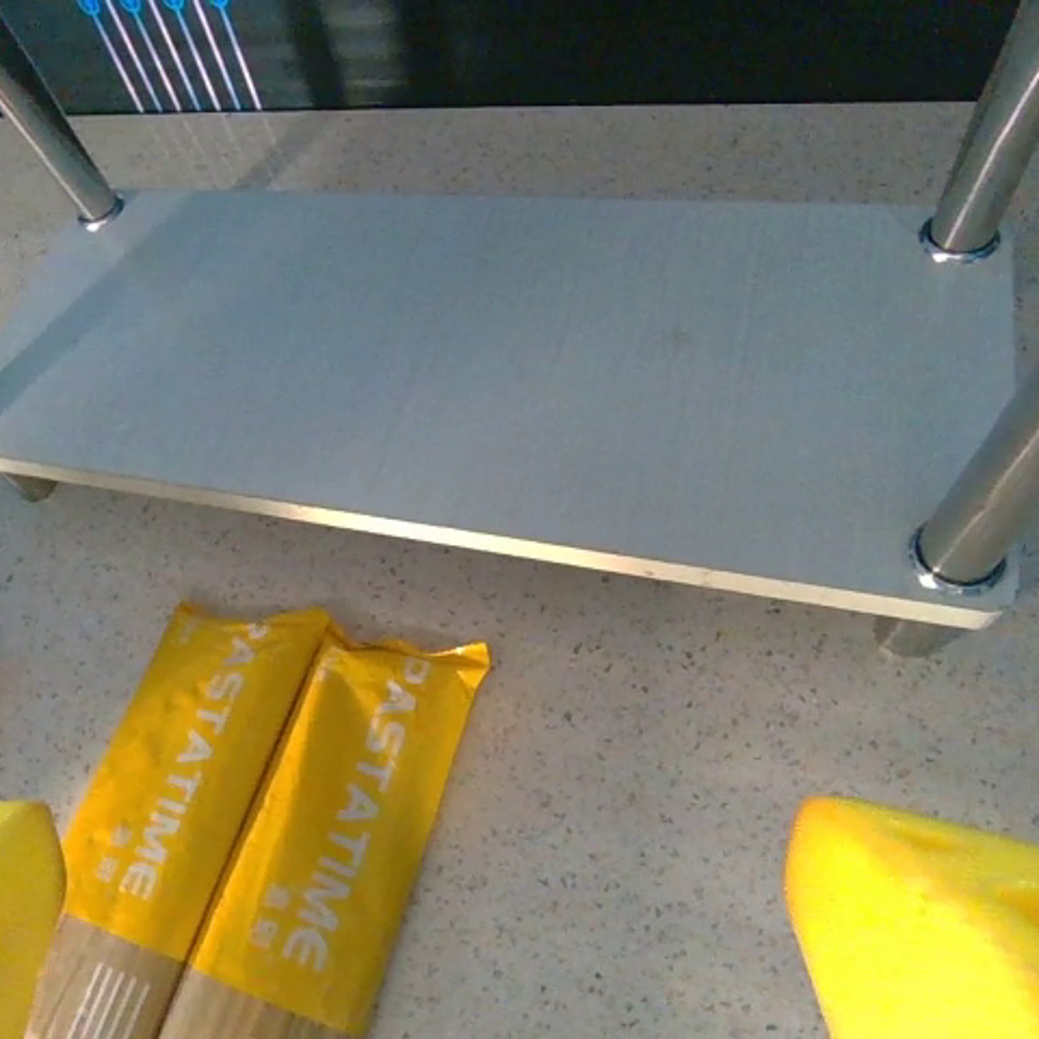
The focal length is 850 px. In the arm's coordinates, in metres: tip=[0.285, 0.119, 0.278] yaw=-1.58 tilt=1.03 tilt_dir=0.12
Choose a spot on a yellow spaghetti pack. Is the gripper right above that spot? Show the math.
Yellow spaghetti pack: pixel (161, 812)
Where the gripper would land: (570, 992)
Gap right in the image ≈ -0.161 m
Gap up in the image ≈ 0.068 m
Image right, in the arm's axes = (cos(yaw), sin(yaw)) = (cos(-1.58), sin(-1.58)) = (-0.009, -1.000)
Image up, in the arm's axes = (-sin(yaw), cos(yaw)) = (1.000, -0.009)
Move = gap right * image right + gap up * image up = -0.161 * (-0.009, -1.000) + 0.068 * (1.000, -0.009) = (0.069, 0.160) m
Target = tip + move = (0.285, 0.119) + (0.069, 0.160) = (0.354, 0.279) m
Length of the move = sqrt(0.069^2 + 0.160^2) = 0.174 m
Lined up (within 0.02 m)? 0.174 >= 0.02, so no
